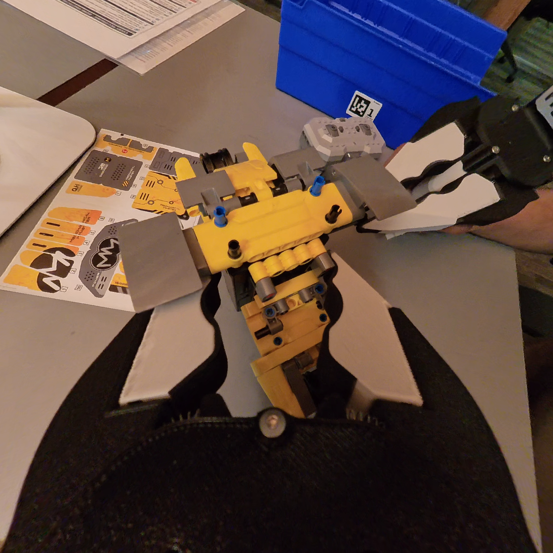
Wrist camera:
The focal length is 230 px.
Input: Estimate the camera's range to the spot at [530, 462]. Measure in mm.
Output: 207mm, roughly.
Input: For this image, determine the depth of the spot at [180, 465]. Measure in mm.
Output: Somewhere near 45mm.
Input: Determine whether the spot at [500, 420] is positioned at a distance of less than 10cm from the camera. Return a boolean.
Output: false
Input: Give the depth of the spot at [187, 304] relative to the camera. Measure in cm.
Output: That's 9.1cm.
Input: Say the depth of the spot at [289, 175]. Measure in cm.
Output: About 11.8cm from the camera.
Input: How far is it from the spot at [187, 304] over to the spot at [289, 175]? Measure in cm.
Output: About 8.0cm apart.
